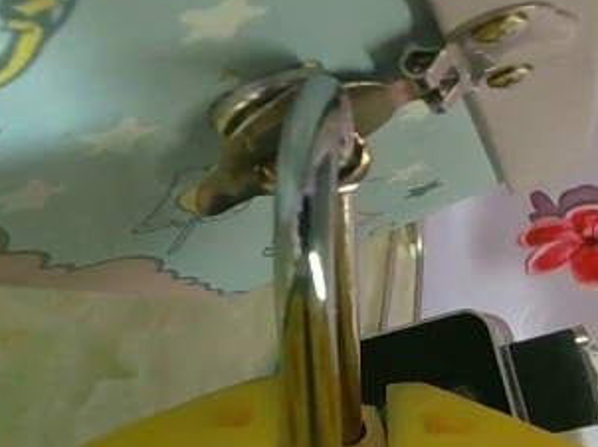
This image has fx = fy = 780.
Can you tell how much farther the camera is from the surface at column 579, row 236 than from the surface at column 529, row 360? Report lengths in centimeters. -> 45.7
Quick one: depth of the surface at column 206, row 416? Report lengths in centimeters. -> 8.4
depth of the surface at column 484, row 279
Report lengths in centimeters. -> 66.9
Distance between the surface at column 86, row 378 and the surface at column 579, row 236 please
Report lengths in centimeters. -> 54.2
Is the surface at column 86, row 378 at a shallower depth than the surface at column 10, row 343? Return a boolean. -> False
how far apart the surface at column 206, row 416 and the surface at column 10, row 343
Report lengths in centimeters. -> 9.6
